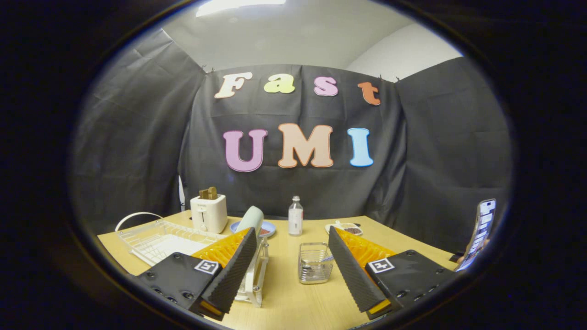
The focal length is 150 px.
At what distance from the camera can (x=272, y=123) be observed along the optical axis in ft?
3.263

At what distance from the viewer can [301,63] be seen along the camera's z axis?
1.581 metres

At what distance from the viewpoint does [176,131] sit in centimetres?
75.9

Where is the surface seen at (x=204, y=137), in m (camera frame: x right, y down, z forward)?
(-0.651, -0.271, 0.893)

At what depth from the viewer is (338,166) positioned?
1.058 m

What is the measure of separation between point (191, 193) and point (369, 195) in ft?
4.265

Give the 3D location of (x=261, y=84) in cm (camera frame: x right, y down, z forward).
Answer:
(-28.1, -80.4, 99.1)

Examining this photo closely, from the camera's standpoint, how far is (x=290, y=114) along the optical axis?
1016 millimetres

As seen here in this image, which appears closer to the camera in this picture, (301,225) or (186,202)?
(301,225)

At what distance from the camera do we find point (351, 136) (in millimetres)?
1078

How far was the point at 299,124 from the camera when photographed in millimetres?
1035

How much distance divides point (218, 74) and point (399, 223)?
2.195m

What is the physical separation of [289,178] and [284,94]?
2.405 ft

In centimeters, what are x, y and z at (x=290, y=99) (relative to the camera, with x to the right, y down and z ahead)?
(-4.3, -62.5, 102.3)

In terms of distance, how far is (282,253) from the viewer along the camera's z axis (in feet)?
1.489

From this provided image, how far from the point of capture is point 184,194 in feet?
2.770

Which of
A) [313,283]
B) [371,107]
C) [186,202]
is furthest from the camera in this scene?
[371,107]

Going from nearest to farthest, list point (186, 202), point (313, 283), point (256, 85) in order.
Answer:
1. point (313, 283)
2. point (186, 202)
3. point (256, 85)

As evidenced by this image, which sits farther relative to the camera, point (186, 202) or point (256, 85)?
point (256, 85)

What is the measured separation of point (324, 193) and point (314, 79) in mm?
1113

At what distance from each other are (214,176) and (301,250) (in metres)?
0.832

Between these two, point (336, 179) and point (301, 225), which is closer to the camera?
point (301, 225)

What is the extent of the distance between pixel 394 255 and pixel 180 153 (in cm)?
118.4
